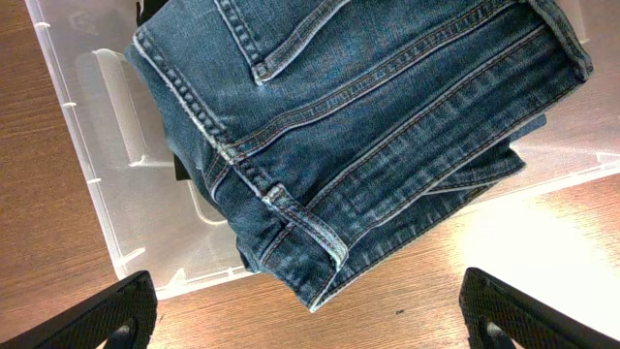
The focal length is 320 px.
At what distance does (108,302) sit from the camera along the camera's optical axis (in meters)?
0.074

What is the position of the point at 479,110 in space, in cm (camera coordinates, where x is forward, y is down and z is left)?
(17.2, -3.6, -9.3)

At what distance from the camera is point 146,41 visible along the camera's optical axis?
20.3 cm

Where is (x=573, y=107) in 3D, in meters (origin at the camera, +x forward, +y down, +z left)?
(0.348, -0.076, -0.295)

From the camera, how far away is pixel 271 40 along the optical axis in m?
0.193

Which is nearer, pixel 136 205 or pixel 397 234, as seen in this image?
pixel 397 234

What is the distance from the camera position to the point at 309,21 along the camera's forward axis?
0.605 ft

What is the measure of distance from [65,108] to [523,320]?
0.254m

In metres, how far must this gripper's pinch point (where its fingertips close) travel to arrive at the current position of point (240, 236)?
0.097

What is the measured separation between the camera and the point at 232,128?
0.184 meters

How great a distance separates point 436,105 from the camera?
7.02 inches

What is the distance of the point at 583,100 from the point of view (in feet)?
1.141

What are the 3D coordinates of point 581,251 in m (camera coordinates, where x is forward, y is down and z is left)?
(0.362, 0.089, -0.315)

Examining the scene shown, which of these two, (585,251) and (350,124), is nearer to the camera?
(350,124)

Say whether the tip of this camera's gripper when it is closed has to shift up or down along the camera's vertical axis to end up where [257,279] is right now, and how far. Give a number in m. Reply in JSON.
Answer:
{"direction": "down", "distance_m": 0.083}

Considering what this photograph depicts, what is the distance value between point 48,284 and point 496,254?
1.652 feet

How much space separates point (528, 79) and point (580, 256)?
1.033ft

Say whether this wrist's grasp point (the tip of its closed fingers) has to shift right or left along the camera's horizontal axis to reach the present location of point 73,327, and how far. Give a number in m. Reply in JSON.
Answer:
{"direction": "left", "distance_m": 0.048}

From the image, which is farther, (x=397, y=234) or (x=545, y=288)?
(x=545, y=288)

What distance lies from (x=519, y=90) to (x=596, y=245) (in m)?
0.321

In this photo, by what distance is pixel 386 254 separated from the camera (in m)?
0.197

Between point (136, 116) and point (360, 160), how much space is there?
0.606ft

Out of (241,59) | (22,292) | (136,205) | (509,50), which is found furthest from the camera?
(22,292)

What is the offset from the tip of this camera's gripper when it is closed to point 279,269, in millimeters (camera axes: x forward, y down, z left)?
(78, 18, 16)

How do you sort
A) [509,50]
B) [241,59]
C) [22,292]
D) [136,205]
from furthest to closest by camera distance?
1. [22,292]
2. [136,205]
3. [241,59]
4. [509,50]

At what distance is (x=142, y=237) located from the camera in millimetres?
234

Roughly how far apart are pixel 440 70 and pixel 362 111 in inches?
1.94
